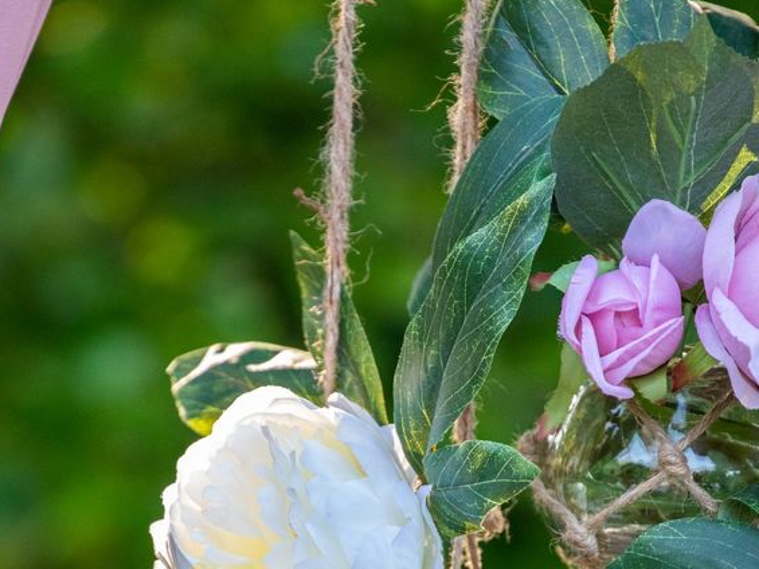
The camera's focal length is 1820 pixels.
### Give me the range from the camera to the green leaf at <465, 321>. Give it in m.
0.479

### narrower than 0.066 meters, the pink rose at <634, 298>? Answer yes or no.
Yes

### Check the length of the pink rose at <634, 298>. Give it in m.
0.050

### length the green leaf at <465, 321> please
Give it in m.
0.080

